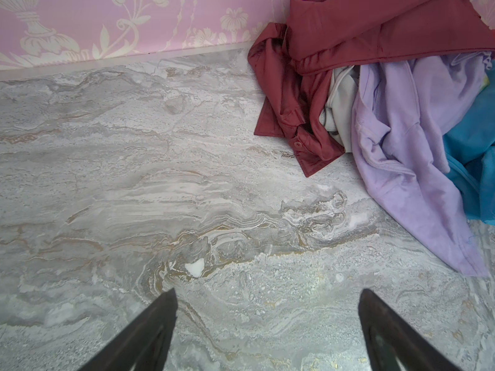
Distance and direction, both horizontal and vertical, from the gripper's aim to the red cloth near (333, 34)?
You'd go 8.9 cm to the right and 12.7 cm up.
How far must you still advance to be level with the red cloth near (333, 34)?
26.0 cm in the pointing direction.
